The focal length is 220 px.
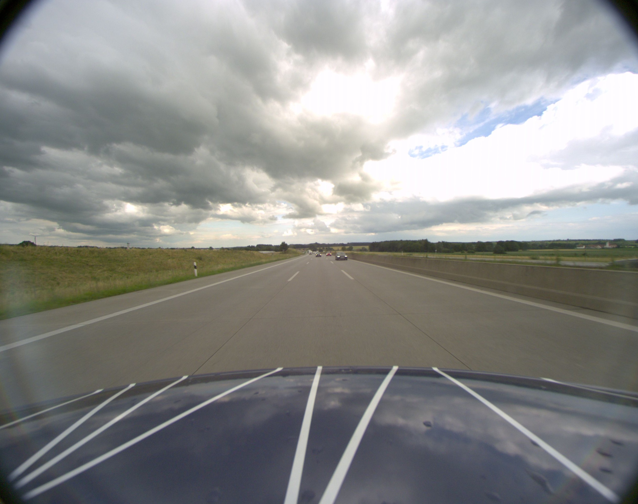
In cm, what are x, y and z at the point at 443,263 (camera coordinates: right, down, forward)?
(629, 49, 1142)

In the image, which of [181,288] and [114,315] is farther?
[181,288]

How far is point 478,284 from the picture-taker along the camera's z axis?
8.69 metres

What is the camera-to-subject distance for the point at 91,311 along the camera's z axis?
7145 millimetres

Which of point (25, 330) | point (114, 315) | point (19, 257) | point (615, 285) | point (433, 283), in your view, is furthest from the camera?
point (19, 257)

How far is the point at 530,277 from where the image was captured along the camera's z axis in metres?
6.66

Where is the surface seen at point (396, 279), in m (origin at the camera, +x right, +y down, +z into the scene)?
(4.19, 1.35, 12.32)

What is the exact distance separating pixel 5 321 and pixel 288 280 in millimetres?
9778

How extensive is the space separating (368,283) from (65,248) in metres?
38.3

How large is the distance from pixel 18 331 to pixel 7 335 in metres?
0.18

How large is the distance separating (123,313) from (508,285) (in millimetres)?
12194

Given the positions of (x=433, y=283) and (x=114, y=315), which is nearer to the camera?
(x=114, y=315)

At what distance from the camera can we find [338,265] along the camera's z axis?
25209 millimetres

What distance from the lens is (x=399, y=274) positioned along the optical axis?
1468 centimetres

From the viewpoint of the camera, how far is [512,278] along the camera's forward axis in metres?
7.31

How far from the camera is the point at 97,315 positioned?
661cm

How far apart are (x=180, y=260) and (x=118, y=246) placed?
10.3 m

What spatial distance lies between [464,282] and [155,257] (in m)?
46.9

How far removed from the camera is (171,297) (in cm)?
906

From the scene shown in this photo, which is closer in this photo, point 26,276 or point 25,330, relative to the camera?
point 25,330

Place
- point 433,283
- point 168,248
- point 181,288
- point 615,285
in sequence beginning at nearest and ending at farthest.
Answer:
1. point 615,285
2. point 433,283
3. point 181,288
4. point 168,248

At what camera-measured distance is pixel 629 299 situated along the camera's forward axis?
177 inches

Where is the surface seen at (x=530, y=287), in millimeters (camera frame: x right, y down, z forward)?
(6218, 968, 6643)
